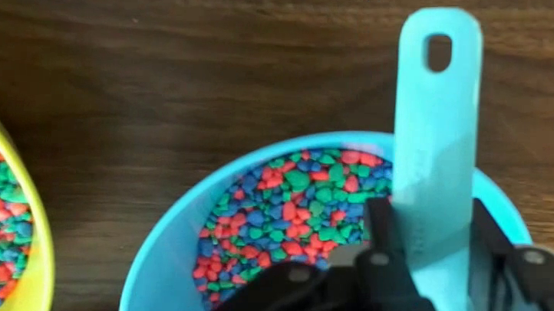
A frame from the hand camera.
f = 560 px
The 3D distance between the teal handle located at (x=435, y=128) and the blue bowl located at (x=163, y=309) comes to 15.5 centimeters.
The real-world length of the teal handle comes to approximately 6.9 centimeters.
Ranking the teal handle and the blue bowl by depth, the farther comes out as the blue bowl.
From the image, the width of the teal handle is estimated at 2.2 centimeters.
